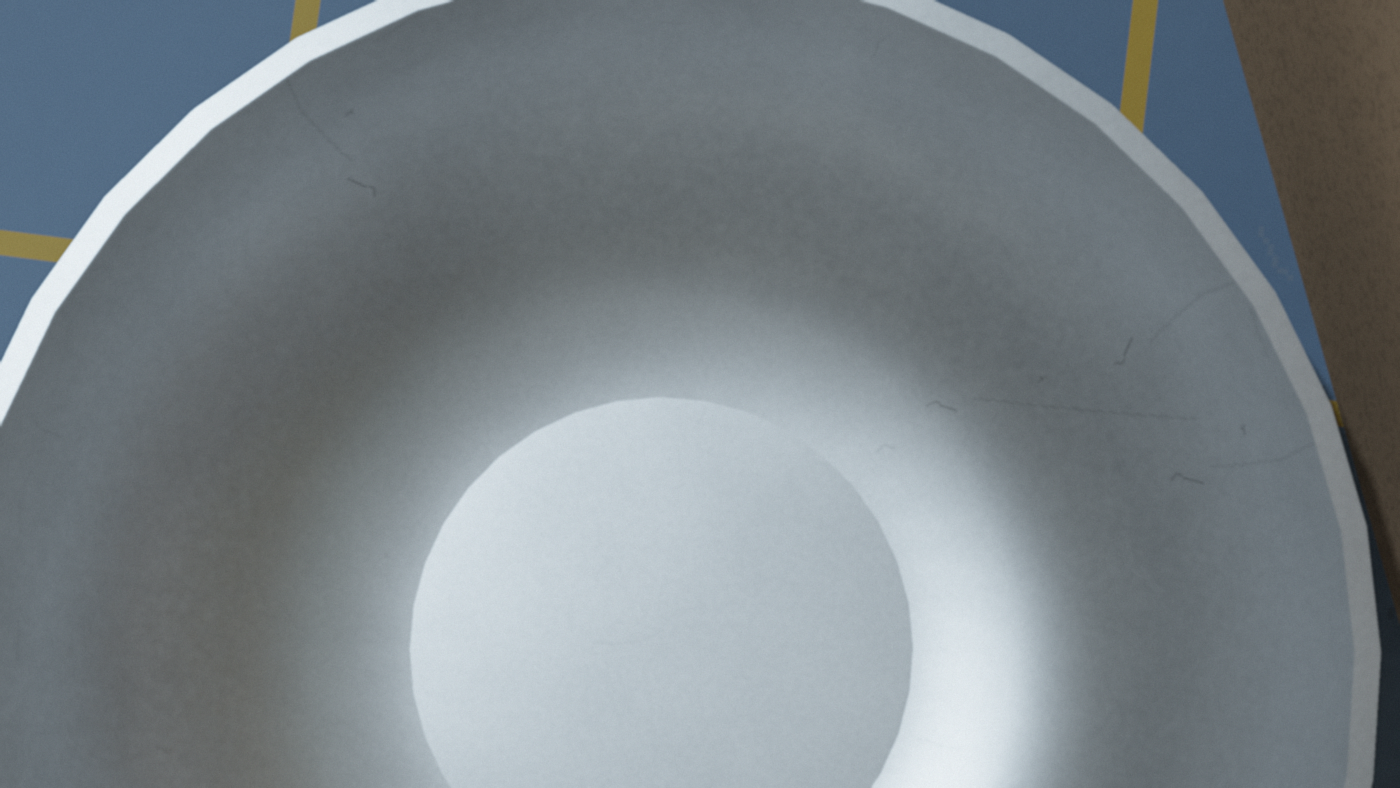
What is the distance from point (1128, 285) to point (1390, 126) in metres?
0.040

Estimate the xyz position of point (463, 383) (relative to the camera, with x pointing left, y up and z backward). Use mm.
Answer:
(31, 1, -346)

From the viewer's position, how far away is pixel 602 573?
345 mm

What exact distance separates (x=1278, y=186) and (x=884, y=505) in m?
0.069

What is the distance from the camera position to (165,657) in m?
0.331

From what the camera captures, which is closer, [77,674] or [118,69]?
[77,674]

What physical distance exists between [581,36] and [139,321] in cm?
6.4

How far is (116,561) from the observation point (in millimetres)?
326

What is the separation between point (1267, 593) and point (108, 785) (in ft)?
0.474

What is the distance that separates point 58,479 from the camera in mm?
316

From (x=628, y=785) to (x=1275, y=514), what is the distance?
0.092 m

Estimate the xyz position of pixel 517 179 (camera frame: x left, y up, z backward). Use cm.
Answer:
(2.4, 2.8, -33.6)

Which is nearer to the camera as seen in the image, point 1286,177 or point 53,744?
point 53,744

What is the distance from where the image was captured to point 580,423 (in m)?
0.347

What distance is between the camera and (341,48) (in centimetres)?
30.5

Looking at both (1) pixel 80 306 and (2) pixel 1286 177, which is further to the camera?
(2) pixel 1286 177

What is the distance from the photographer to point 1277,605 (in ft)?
1.035

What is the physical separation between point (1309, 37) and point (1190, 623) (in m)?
0.074

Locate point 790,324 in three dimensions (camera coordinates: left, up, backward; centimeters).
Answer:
(-1.2, 0.9, -34.6)

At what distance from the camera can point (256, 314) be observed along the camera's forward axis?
0.331 metres

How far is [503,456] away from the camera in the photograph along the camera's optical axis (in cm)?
34.6
